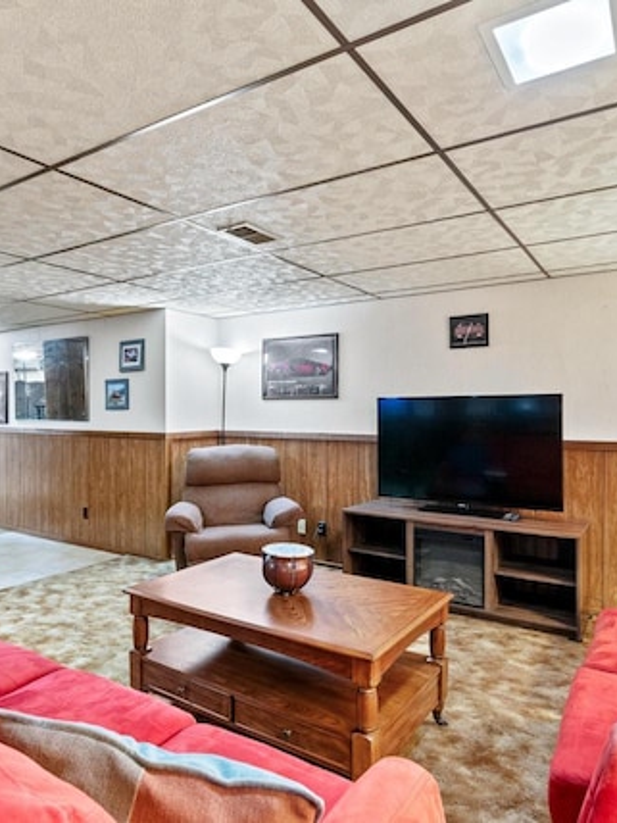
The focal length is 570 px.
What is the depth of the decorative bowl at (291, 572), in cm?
245.9
